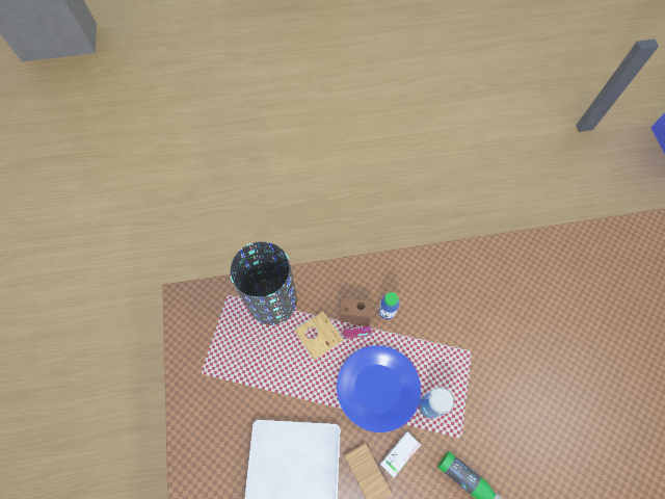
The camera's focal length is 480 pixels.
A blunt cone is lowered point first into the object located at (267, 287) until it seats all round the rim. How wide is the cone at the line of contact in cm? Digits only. 12.2
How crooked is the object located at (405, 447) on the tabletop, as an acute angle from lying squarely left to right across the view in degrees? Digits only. 46
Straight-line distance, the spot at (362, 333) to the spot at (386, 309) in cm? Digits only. 8.7
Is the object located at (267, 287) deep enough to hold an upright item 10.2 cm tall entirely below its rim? Yes
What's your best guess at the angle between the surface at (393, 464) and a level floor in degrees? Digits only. 0
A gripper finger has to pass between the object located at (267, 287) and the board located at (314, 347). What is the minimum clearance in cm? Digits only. 3.4
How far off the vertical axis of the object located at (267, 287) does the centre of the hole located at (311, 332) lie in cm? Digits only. 13.1
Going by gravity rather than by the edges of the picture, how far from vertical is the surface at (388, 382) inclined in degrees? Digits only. 90
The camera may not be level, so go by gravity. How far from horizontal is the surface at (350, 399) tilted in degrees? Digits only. 22
